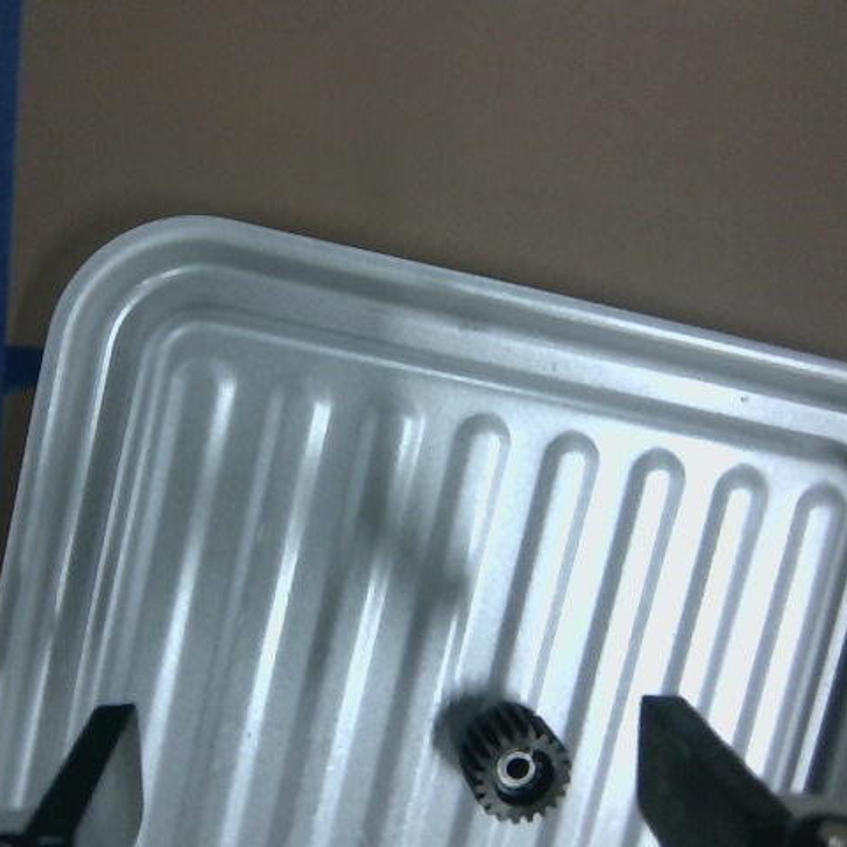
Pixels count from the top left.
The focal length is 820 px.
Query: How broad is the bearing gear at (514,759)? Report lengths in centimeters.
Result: roughly 2.1cm
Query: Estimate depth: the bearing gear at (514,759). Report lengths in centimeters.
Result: roughly 17.7cm
